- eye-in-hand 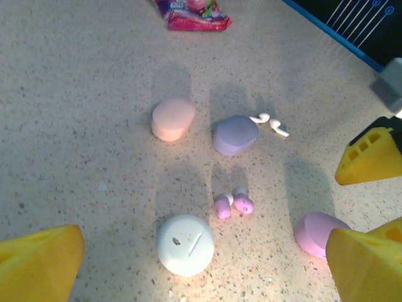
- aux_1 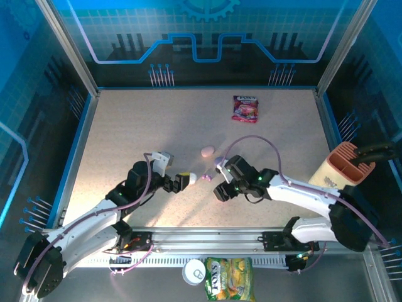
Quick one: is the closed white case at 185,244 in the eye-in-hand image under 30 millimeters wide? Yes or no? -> no
